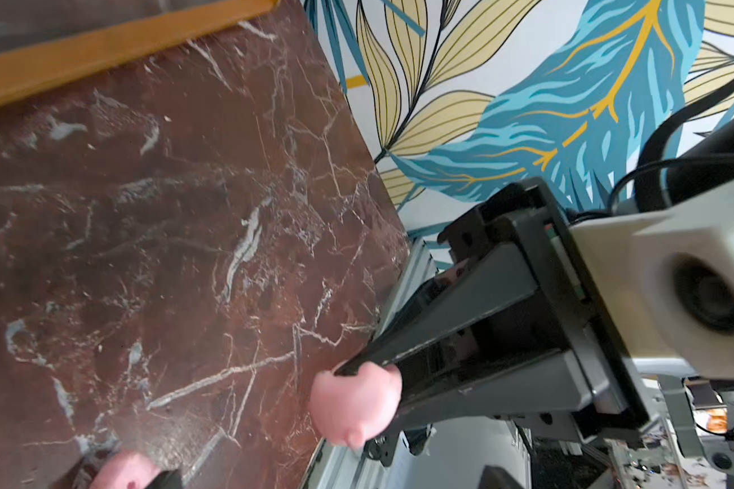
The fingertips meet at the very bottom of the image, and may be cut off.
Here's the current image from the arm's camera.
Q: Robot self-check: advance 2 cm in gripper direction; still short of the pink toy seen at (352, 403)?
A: Yes
